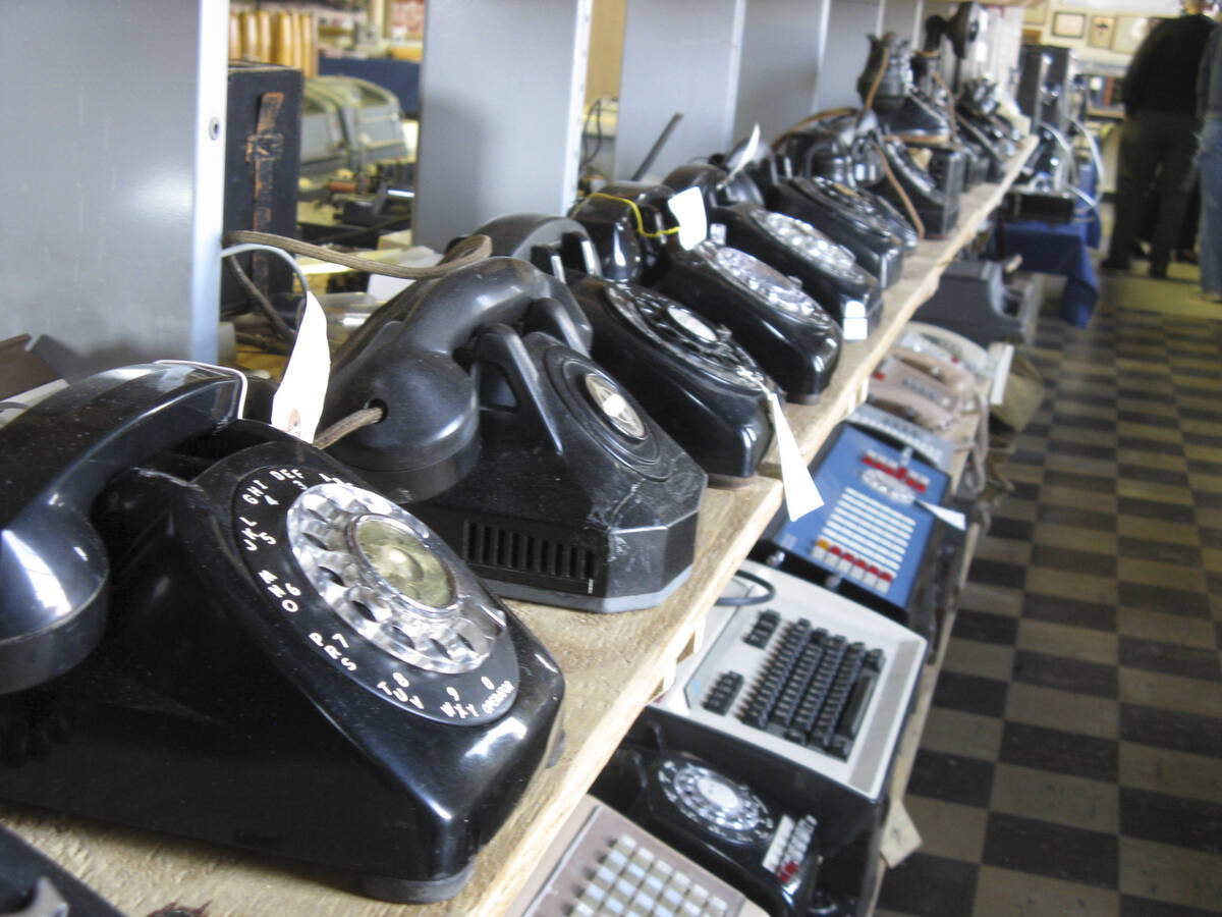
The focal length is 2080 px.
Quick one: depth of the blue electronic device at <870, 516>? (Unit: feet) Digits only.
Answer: 7.6
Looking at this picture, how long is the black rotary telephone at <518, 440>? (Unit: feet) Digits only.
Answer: 0.8
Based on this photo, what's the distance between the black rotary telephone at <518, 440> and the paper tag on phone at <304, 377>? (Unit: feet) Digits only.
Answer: 0.5
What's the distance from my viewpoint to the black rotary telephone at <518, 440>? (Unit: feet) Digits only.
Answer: 4.3
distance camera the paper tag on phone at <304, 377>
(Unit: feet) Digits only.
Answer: 4.1
